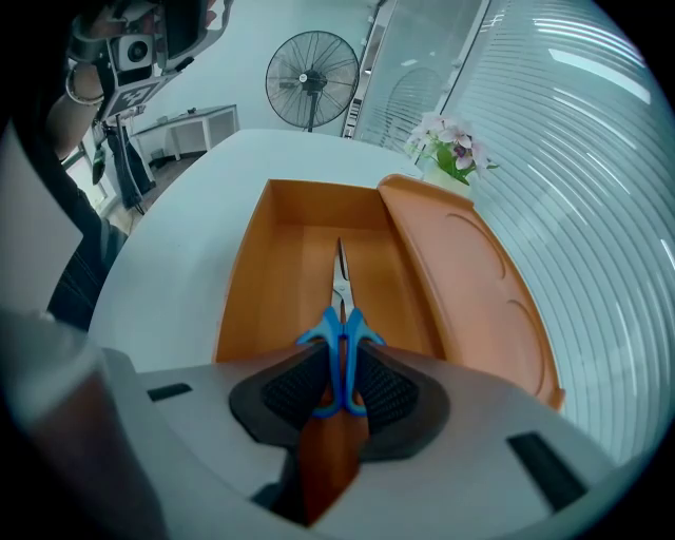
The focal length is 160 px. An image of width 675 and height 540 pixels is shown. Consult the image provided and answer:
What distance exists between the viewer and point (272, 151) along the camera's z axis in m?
0.313

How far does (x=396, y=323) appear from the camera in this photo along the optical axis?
14.0cm

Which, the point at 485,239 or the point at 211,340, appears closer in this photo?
the point at 211,340

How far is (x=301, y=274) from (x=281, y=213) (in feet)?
0.237

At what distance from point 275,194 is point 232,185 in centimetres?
14.3

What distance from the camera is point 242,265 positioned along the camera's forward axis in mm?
92

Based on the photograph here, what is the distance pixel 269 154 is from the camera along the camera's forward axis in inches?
11.75

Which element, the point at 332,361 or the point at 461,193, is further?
the point at 461,193

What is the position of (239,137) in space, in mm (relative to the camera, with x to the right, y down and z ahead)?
(-307, -387, 348)

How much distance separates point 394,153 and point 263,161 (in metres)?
0.495

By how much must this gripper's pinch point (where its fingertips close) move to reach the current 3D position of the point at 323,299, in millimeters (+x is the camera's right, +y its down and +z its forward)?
(-10, -24, 33)

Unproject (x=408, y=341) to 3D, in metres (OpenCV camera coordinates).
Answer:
(0.061, 0.068, 0.132)

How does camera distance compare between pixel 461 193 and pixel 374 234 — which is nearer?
pixel 374 234

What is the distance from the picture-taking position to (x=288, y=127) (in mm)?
1578

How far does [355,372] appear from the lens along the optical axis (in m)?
0.092

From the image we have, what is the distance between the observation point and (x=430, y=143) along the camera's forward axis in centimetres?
25.4

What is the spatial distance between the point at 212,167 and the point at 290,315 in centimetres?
34.2

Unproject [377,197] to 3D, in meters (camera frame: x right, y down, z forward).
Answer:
(0.037, -0.075, 0.162)

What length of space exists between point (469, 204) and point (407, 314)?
0.575 ft

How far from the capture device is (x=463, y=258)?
0.125 m

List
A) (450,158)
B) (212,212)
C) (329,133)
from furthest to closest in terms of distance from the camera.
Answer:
(329,133), (450,158), (212,212)

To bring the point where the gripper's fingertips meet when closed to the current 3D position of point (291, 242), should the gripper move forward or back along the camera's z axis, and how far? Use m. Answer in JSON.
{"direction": "forward", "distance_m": 0.058}

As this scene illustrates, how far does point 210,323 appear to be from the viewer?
10.3 cm

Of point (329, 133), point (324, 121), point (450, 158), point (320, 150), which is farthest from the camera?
point (329, 133)

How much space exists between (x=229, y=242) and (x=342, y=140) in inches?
20.92

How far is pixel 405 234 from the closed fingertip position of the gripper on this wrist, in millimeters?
98

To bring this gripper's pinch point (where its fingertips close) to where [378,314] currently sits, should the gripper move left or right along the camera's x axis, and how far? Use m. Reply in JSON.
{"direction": "right", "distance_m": 0.040}
